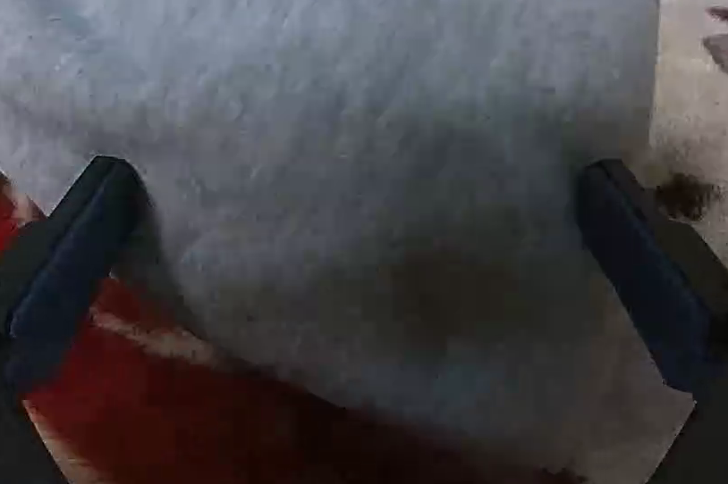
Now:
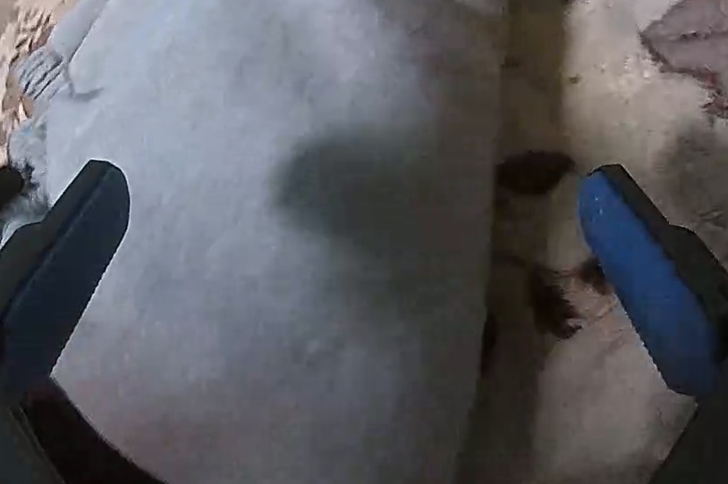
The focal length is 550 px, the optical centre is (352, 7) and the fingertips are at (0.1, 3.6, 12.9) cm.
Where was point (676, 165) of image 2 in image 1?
out of view
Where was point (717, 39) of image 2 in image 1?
out of view
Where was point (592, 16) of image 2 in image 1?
[662, 8]
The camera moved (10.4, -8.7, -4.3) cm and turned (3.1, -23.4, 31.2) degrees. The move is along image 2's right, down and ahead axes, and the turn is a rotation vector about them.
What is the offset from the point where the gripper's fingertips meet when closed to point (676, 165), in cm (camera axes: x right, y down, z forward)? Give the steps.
Match in image 1: out of view, so can't triangulate
Depth ~ 13.3 cm
Right of the camera ~ 9.3 cm
Down from the camera ~ 4.5 cm
From the fingertips = (right, down, depth) - fingertips = (9.3, 4.5, 13.3) - (0.1, 3.6, 12.9) = (9.2, 0.9, 0.4) cm
Would the fingertips close on that exact spot? no
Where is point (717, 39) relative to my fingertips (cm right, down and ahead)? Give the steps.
Match in image 1: out of view, so can't triangulate
Depth ~ 14.4 cm
Right of the camera ~ 11.4 cm
Down from the camera ~ 1.0 cm
From the fingertips = (right, down, depth) - fingertips = (11.4, 1.0, 14.4) - (0.1, 3.6, 12.9) = (11.3, -2.6, 1.5) cm
Would the fingertips close on that exact spot? no
